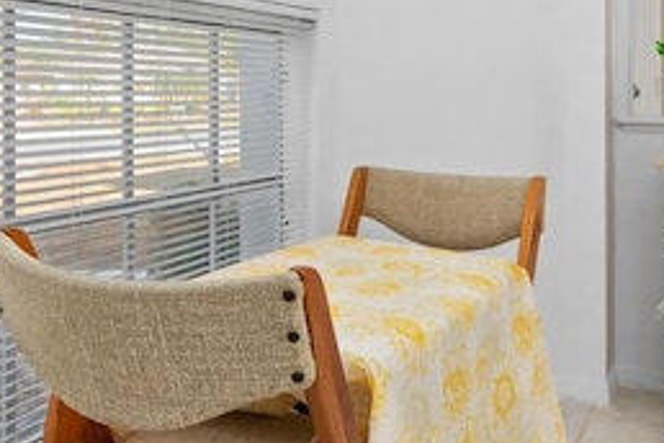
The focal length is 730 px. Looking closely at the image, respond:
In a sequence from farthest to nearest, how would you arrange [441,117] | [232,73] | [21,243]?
[441,117] > [232,73] > [21,243]

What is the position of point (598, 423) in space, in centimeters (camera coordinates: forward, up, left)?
(240, -69, -92)

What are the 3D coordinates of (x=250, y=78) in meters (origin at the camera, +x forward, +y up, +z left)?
(2.23, 0.43, 0.23)

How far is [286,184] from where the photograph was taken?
7.88 feet

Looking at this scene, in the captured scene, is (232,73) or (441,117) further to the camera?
(441,117)

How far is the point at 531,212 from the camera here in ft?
5.67

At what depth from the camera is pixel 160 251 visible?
191cm

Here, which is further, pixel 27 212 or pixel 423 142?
pixel 423 142

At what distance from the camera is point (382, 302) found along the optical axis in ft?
4.26

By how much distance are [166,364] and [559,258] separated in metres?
1.94

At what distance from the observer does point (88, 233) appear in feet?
5.55

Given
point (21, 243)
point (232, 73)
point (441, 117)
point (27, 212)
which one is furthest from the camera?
point (441, 117)

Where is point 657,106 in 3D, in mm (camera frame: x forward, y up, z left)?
(3532, 581, -1663)

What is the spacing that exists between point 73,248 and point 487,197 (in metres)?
1.01

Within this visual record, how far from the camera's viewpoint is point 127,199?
5.91ft

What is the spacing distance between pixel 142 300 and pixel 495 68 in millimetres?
1936

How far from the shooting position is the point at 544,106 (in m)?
2.46

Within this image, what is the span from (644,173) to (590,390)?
83 centimetres

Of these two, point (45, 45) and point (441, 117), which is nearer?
point (45, 45)

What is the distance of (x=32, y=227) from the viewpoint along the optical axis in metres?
1.56

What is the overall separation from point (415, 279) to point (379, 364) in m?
0.46

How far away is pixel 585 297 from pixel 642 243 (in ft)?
1.17

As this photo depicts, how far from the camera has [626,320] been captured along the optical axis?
2694 millimetres
